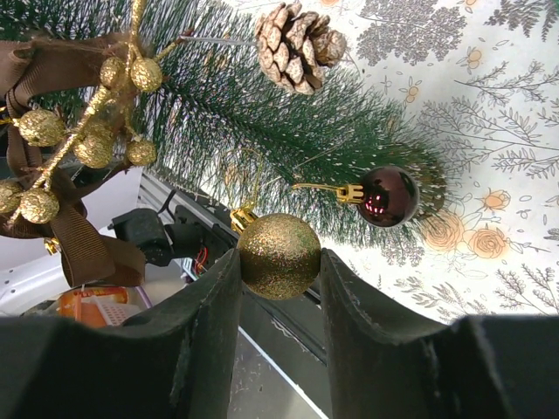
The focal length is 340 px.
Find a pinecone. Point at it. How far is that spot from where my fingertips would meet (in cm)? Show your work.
Where the fingertips would meet: pixel (278, 257), depth ≈ 14.9 cm
Pinecone: pixel (298, 45), depth ≈ 14.7 cm
Ahead = object depth - fingertip depth = 14.7 - 14.9 = -0.2 cm
Right of the fingertips ≈ 0.8 cm
Down from the fingertips ≈ -9.2 cm
Distance = sqrt(ahead^2 + right^2 + down^2) = sqrt((-0.2)^2 + 0.8^2 + (-9.2)^2) = 9.2 cm
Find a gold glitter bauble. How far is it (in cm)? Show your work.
Location: (278, 246)
Edges: (279, 214), (279, 299)
Size in the image = 299 - 214 = 85 px
Actual size ≈ 3.7 cm
Depth = focal length * actual size / size in the image = 340 * 3.7 / 85 = 14.8 cm
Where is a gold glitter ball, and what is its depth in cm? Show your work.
Location: (146, 74)
Edges: (130, 75), (162, 75)
Size in the image = 162 - 130 = 32 px
Actual size ≈ 1.2 cm
Depth = focal length * actual size / size in the image = 340 * 1.2 / 32 = 12.8 cm
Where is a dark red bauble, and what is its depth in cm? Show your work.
Location: (390, 191)
Edges: (388, 166), (388, 227)
Size in the image = 227 - 166 = 61 px
Actual size ≈ 3.6 cm
Depth = focal length * actual size / size in the image = 340 * 3.6 / 61 = 20.1 cm
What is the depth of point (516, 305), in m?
0.286
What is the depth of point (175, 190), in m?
0.709
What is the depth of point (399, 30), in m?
0.362
